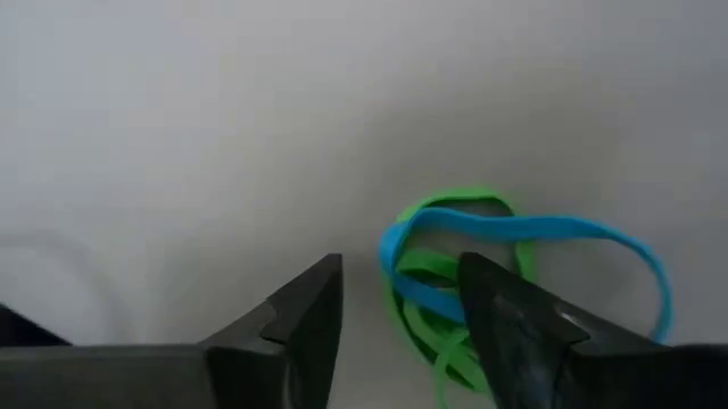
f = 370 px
Q1. Which lies at the greater depth: the point at (540, 325) or the point at (406, 56)?
A1. the point at (406, 56)

Q2. I'd like the distance from the camera to the point at (355, 120). I need it in cm. No need to be exact.
A2. roughly 10 cm

Q3. Depth to the point at (476, 342), please. I need it in cm. No need to be exact.
A3. roughly 9 cm

Q4. Find the distance between the point at (499, 139) and the point at (166, 32). I need it in cm. No need to be exact.
A4. roughly 9 cm

Q5. Work out how far the point at (84, 26) is from the camera's viewpoint. I need it in cm. No need to be exact.
A5. roughly 10 cm

Q6. From the camera's point of view, is the point at (166, 32) more than 13 cm away?
A6. no

Q7. Distance from the point at (406, 56) to the point at (84, 26)? I need it in cm. No need to be exact.
A7. roughly 8 cm

Q8. Depth to the point at (499, 139), please. I need it in cm. No need to be exact.
A8. roughly 10 cm

